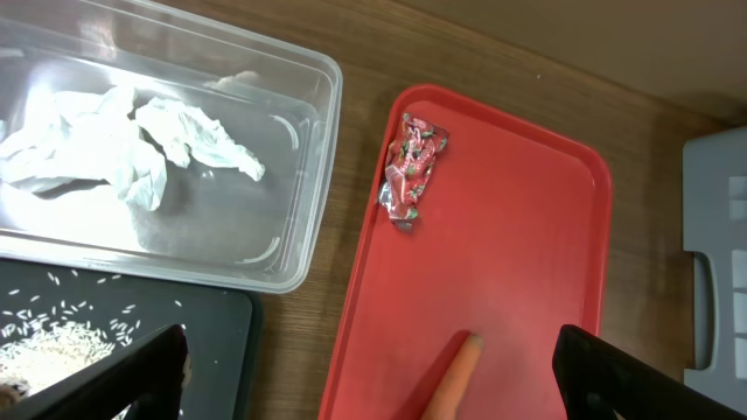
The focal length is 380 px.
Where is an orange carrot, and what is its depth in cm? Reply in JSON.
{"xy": [452, 386], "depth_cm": 36.5}
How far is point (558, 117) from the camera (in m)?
0.48
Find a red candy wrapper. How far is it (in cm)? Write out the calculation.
Position in the image: (421, 139)
Opposite edges: (389, 216), (426, 122)
Size in the image = sqrt((426 - 389)^2 + (216 - 122)^2) = 101 px
Actual size: about 11.0 cm
Depth = focal length * actual size / size in the image = 380 * 11.0 / 101 = 41.4 cm
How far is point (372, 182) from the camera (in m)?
0.39
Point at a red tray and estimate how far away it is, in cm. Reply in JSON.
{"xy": [491, 272], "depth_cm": 42.0}
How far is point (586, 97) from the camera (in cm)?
50.3
